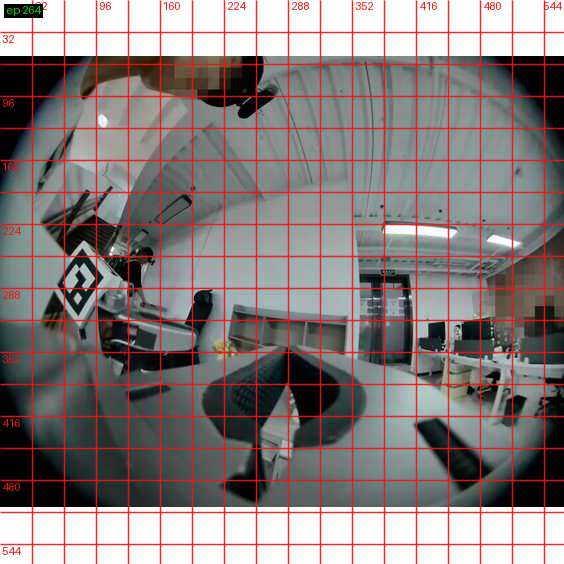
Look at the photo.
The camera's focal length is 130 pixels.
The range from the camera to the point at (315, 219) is one hundred twenty-two centimetres.
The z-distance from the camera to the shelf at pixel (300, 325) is ninety-five centimetres.
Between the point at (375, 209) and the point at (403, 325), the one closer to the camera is the point at (375, 209).
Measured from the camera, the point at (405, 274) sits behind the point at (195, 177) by one hundred forty-six centimetres.
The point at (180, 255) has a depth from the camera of two hundred four centimetres.
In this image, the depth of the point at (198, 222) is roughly two hundred nineteen centimetres.
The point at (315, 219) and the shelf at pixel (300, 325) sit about ninety-nine centimetres from each other.
